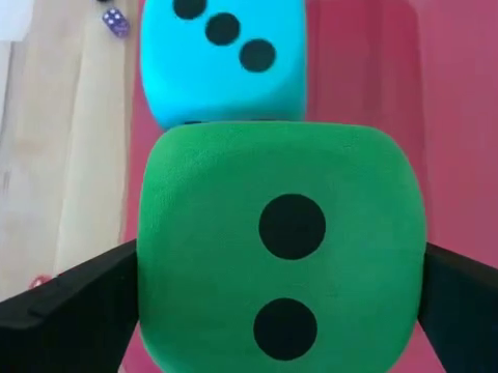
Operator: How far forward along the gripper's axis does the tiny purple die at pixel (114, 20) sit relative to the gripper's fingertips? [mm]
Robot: 171 mm
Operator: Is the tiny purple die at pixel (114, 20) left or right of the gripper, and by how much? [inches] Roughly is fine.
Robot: left: 4 in
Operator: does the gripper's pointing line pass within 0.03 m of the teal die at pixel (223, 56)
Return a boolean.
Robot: false
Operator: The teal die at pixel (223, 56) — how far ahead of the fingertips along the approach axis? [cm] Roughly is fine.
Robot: 7 cm
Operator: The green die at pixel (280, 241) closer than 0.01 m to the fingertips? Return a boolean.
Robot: false
